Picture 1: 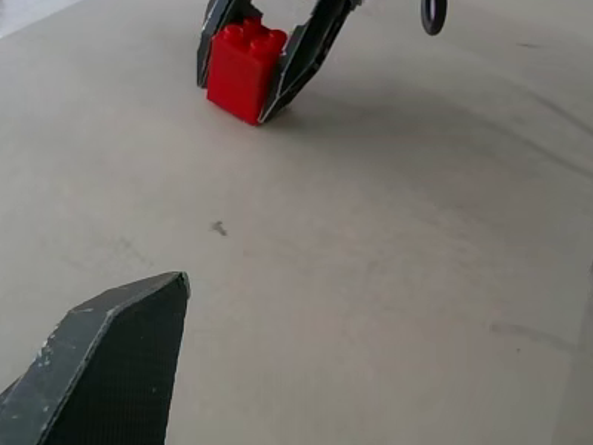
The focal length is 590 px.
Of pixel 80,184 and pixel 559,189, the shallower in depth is pixel 80,184.
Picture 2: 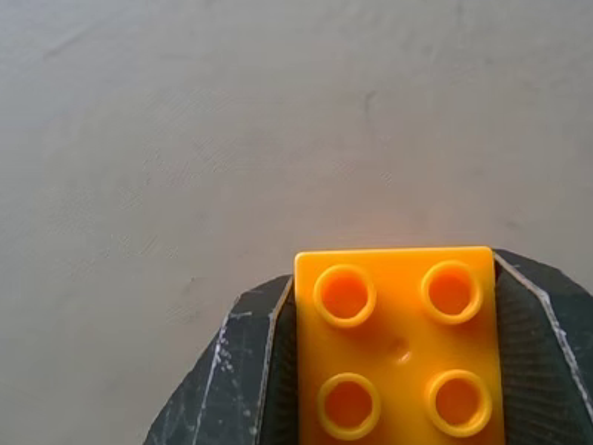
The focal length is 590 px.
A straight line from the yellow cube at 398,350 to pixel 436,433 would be 1.4 centimetres long.
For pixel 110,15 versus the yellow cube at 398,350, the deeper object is pixel 110,15.
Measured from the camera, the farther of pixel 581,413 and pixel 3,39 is pixel 3,39.
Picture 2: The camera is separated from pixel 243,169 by 13.0 centimetres.
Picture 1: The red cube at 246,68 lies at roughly 29.2 centimetres from the camera.
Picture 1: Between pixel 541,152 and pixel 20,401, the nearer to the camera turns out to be pixel 20,401.
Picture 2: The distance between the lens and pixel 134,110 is 13.7 centimetres.
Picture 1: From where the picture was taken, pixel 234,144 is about 29.2 centimetres away.
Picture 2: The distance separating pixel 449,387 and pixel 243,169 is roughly 6.7 centimetres.
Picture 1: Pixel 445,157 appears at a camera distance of 30.6 centimetres.
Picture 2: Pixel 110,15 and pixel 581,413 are 13.4 centimetres apart.
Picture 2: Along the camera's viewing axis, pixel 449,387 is 8.6 centimetres out.
